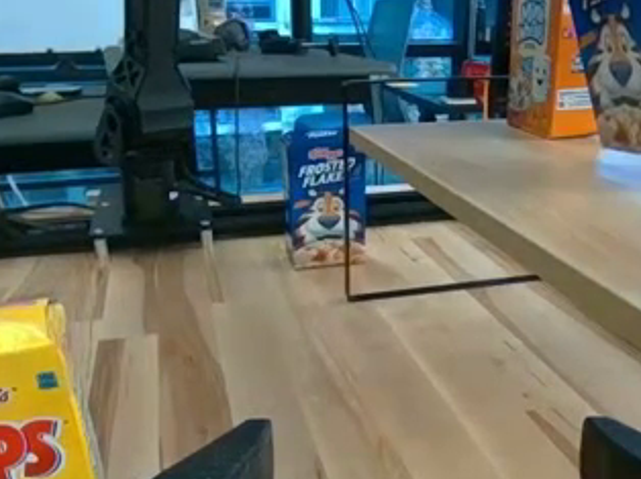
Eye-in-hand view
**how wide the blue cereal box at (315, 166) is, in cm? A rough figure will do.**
7

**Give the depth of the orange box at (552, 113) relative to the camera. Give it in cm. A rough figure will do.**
46

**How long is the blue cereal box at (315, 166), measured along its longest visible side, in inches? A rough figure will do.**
5

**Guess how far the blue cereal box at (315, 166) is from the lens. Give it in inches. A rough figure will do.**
24

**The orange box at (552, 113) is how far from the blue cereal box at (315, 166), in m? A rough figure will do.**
0.24

